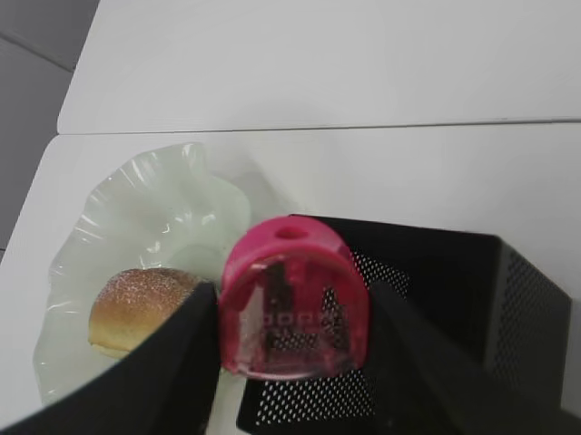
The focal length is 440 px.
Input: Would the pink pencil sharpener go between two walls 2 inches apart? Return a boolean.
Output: true
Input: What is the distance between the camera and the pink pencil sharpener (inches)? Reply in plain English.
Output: By my estimate, the pink pencil sharpener is 4.0 inches from the camera.
